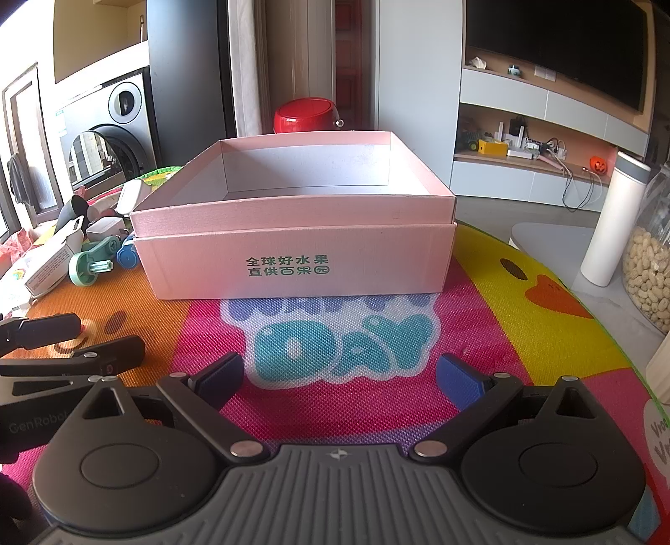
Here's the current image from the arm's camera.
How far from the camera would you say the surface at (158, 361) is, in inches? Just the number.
6.1
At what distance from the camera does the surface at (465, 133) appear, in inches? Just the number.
62.4
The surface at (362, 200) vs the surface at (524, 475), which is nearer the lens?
surface at (524, 475)
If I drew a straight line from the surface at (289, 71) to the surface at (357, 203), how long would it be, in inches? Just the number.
53.3
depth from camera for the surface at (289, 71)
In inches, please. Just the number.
45.0
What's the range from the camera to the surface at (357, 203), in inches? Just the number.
6.3
